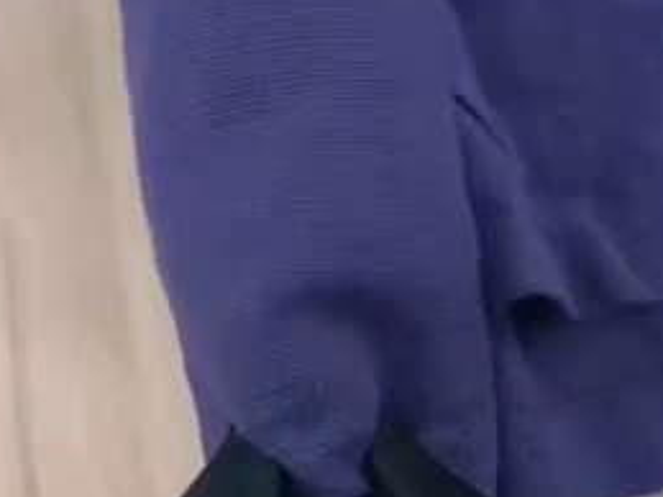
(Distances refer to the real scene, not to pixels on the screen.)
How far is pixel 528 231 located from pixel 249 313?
0.036 meters

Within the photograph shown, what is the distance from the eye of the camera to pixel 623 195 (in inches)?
4.22

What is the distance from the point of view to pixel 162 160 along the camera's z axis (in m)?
0.108

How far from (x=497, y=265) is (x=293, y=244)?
0.087ft

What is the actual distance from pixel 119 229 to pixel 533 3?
0.220 ft

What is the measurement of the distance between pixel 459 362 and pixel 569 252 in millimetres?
20

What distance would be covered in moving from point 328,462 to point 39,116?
79 mm

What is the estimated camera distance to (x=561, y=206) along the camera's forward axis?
0.357 feet

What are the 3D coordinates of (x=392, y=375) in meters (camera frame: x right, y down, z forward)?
(0.007, 0.015, 0.102)

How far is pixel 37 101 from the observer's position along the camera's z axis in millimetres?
136

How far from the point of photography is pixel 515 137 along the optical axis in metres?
0.112

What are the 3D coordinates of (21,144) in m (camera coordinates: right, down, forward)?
(-0.051, -0.017, 0.136)

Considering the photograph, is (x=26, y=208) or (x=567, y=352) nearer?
(x=567, y=352)

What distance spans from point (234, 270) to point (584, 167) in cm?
4.6

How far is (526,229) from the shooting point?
4.21 inches

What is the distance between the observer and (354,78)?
107 mm

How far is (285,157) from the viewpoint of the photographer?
10.4 cm

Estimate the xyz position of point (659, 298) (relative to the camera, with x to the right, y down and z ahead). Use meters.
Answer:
(0.039, 0.006, 0.104)

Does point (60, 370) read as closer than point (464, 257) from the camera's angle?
No

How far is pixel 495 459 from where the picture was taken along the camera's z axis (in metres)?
0.103

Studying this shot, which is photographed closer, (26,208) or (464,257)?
(464,257)
